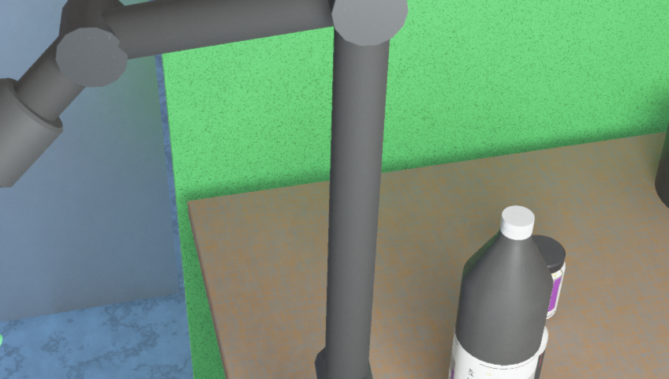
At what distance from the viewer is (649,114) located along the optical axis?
1657 millimetres

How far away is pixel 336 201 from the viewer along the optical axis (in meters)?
0.849

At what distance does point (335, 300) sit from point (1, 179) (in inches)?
11.74

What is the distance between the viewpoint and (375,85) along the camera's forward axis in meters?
0.774

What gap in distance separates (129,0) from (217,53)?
0.789 m

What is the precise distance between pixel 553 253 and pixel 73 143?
133.7cm

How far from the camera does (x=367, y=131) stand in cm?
79.8

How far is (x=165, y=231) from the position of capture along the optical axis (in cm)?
250.4

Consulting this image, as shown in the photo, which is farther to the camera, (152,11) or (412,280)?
(412,280)

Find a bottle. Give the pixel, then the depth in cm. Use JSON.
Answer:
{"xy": [502, 305], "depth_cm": 98.4}

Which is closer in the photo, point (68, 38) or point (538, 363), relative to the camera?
point (68, 38)

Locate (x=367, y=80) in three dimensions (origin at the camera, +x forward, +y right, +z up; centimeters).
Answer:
(76.8, 2.4, 8.0)

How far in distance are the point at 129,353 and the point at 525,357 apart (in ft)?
5.308

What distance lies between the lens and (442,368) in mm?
1232

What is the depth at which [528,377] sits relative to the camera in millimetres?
1063

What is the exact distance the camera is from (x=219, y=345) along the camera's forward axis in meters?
1.267

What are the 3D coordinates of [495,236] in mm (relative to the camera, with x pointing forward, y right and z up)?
(991, 152, -44)

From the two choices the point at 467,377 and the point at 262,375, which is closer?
the point at 467,377
